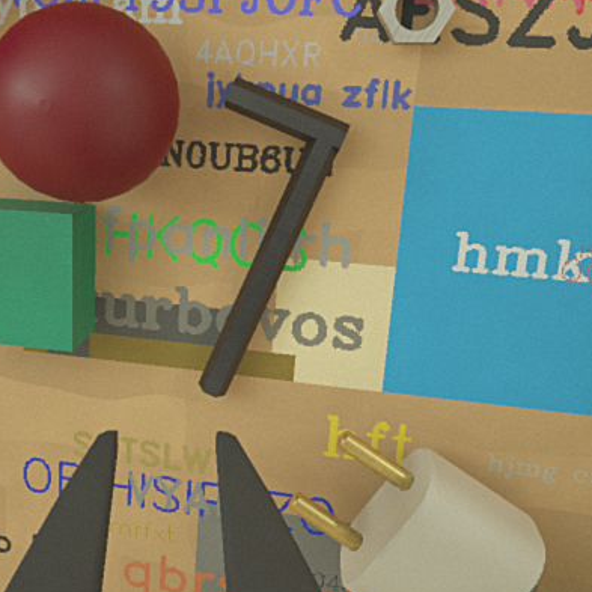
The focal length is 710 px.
the hex key at (282, 223) distance (gripper tips)	2 inches
side offset from the fingertips to the plug at (431, 538)	Right: 2 inches
claw alignment to point (461, 362)	Right: 3 inches; up: 0 inches
